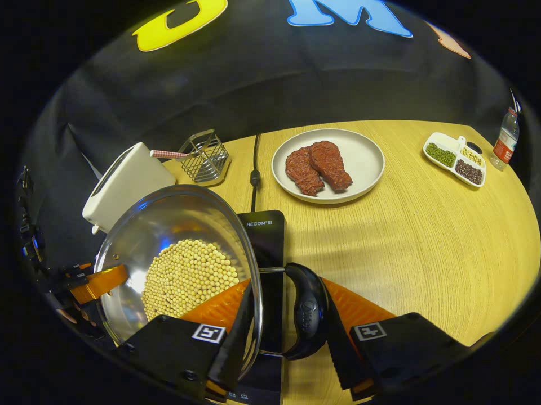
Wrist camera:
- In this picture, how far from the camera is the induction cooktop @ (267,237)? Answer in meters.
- Close to 0.203m.
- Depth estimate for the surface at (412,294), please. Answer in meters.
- Its depth is about 0.148m.
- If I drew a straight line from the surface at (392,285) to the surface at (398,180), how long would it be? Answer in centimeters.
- About 20.6cm.
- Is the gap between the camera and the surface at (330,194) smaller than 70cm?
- yes
